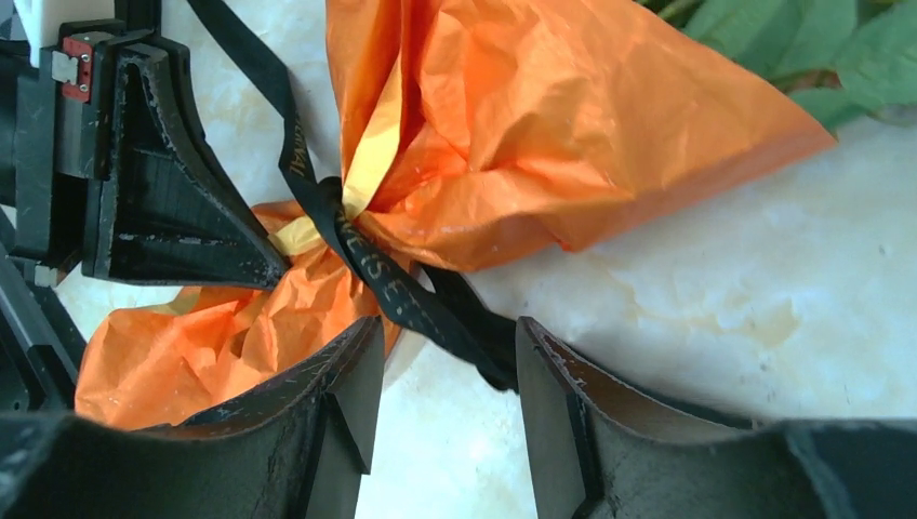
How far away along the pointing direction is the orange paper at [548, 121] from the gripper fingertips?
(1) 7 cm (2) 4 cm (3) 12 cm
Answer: 2
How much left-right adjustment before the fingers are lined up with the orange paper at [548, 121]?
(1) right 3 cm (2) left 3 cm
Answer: 1
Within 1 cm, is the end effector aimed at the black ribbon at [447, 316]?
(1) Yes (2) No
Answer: 2
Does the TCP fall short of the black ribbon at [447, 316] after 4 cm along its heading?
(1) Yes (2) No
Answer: 2
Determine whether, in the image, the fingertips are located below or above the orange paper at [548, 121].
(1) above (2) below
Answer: 2
